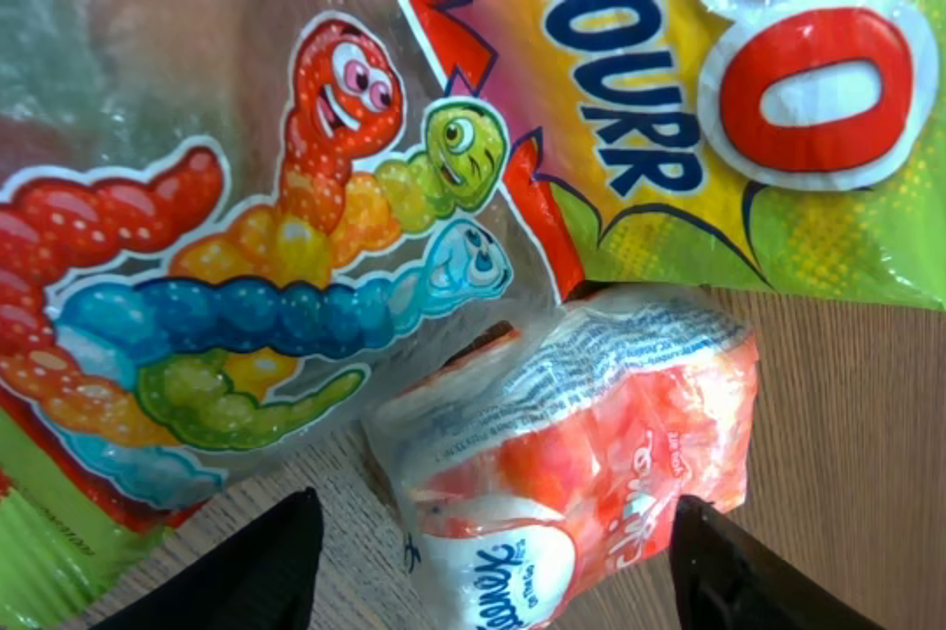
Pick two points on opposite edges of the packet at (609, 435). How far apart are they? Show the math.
True span ≈ 7.0 cm
Edges: (407, 542), (756, 359)
Span in the image = √((756 - 407)² + (542 - 359)²) = 394 px
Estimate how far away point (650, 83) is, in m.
0.070
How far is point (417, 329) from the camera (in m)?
0.077
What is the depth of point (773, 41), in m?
0.062
